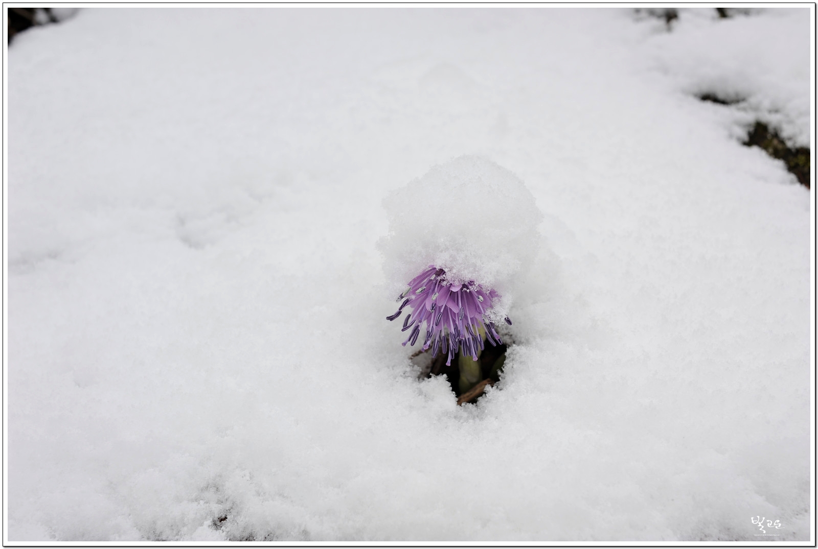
Tell me if the purple flower at pixel (448, 314) would slide into a 2 centimetres opening without touching the sides. Answer yes or no. Answer: No.
how wide the snow clump on flower at pixel (463, 231) is? A rough figure will do. Say it as you would aloud. Answer: Six centimetres.
camera to the green stem distance pls
A rough figure will do. Say it as you would aloud. Answer: Twenty-three centimetres.
